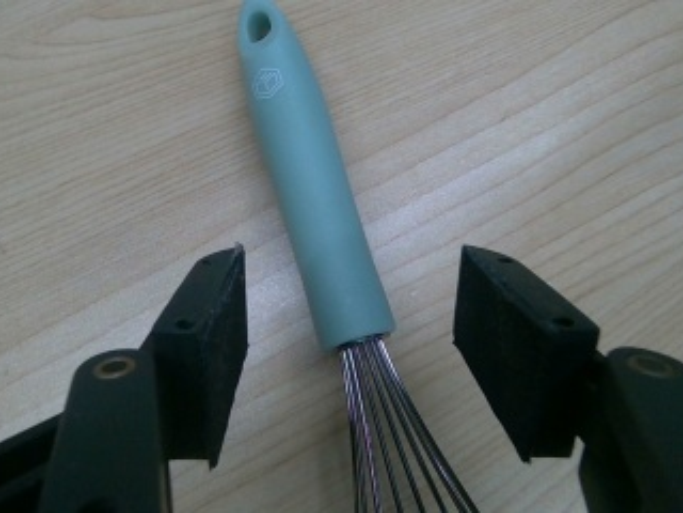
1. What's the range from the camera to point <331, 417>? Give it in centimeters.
I'd estimate 14.6 cm.
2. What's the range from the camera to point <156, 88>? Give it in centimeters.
I'd estimate 16.7 cm.
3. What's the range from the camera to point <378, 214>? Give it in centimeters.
I'd estimate 16.0 cm.
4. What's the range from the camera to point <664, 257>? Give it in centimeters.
I'd estimate 16.0 cm.
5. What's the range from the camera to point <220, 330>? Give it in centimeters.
I'd estimate 8.0 cm.
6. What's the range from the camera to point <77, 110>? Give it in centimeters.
I'd estimate 16.4 cm.
